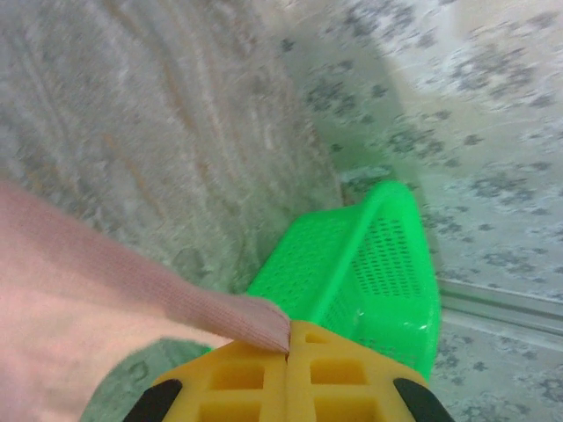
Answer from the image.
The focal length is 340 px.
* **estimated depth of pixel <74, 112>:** 7 inches
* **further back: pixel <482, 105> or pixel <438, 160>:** Pixel <438, 160>
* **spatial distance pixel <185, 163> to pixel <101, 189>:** 2 inches
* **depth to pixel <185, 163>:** 9 inches
